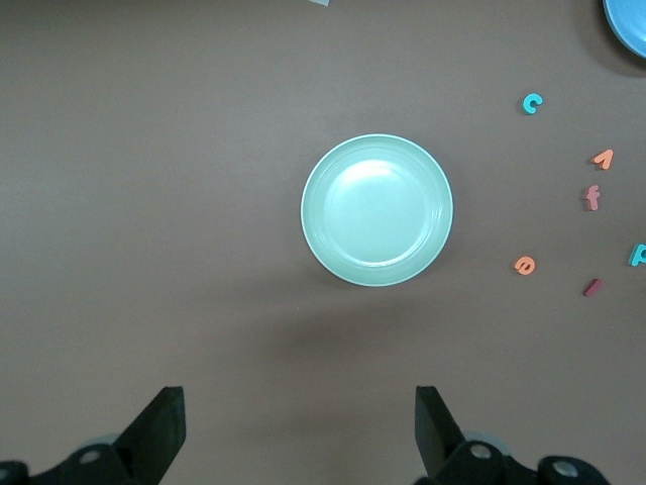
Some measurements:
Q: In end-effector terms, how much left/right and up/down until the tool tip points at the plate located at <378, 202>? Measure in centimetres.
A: right: 7.9 and up: 9.0
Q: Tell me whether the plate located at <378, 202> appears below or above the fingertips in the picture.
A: above
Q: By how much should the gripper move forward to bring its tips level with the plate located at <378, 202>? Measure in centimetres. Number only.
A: 37.0
